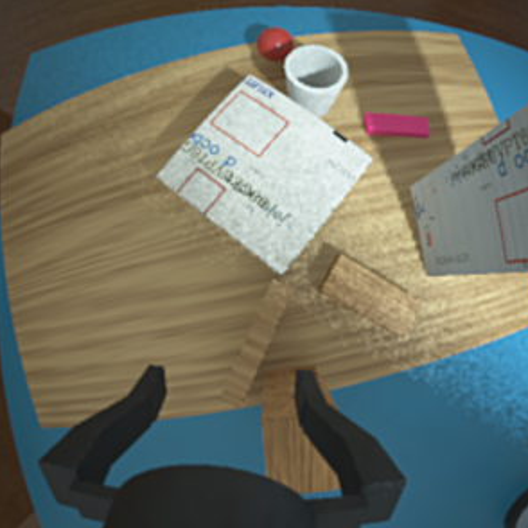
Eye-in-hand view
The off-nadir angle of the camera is 4°.
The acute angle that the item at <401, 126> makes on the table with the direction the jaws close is 4°.
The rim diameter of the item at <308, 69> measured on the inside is 47 mm.
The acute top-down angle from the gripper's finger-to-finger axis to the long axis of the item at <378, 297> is 28°.
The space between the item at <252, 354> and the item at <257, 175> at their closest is 6 mm.
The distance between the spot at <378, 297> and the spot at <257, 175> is 147 mm.
